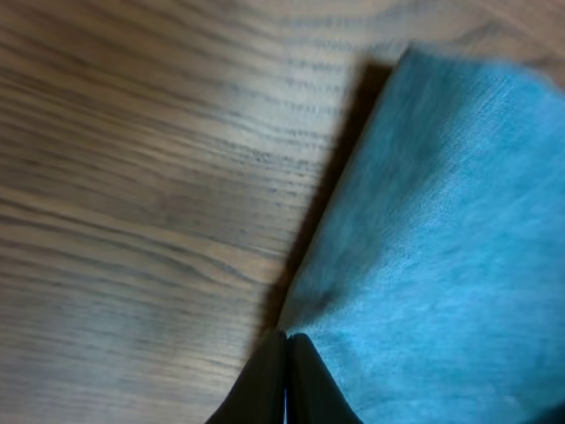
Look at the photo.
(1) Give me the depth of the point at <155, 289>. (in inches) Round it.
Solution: 6 in.
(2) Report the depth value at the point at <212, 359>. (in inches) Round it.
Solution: Close to 7 in.
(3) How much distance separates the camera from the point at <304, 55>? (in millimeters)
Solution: Around 142 mm.
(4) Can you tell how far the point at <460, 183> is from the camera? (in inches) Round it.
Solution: The camera is 6 in from the point at <460, 183>.
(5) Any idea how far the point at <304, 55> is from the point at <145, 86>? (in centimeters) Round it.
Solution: Best guess: 6 cm.
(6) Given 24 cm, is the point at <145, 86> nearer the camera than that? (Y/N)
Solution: Y
